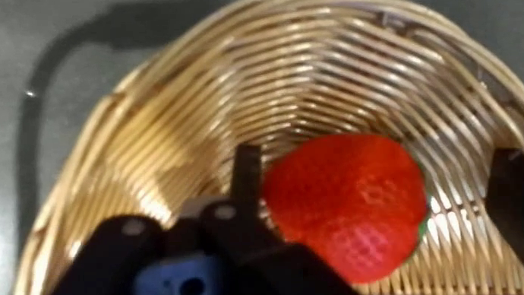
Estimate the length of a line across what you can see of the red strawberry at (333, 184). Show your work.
Physical size ≈ 4.4 cm
Endpoints: (288, 153), (417, 243)
Apparent size = √((417 − 288)² + (243 − 153)²) = 157 px
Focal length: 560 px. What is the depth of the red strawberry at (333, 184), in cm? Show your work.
Depth = focal length × physical size / apparent size = 560 × 4.4 / 157 = 15.7 cm
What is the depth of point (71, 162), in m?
0.12
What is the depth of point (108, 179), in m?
0.14
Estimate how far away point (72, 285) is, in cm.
9.5
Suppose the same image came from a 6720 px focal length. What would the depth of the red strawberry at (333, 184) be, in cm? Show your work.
Depth = focal length × physical size / apparent size = 6720 × 4.4 / 157 = 188.3 cm
